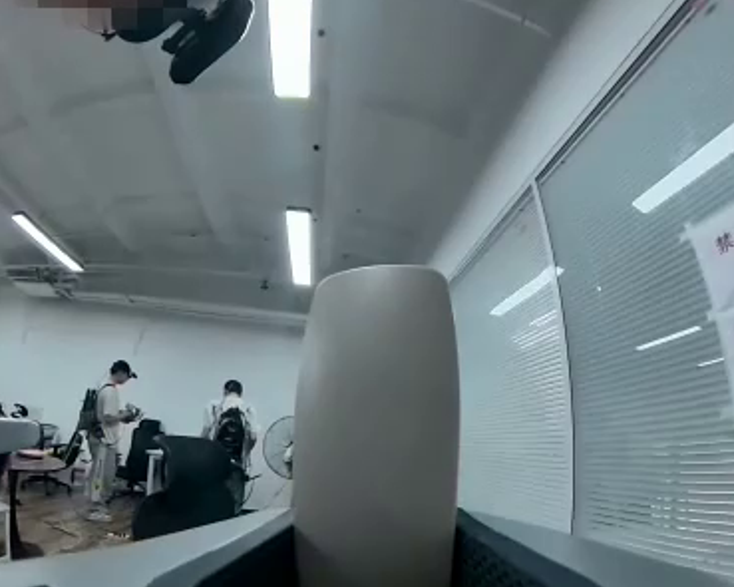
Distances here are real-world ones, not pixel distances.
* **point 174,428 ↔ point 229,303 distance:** 6 feet.
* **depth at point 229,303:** 14 feet.
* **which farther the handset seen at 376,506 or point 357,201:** Point 357,201.
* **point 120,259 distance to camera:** 15 feet.
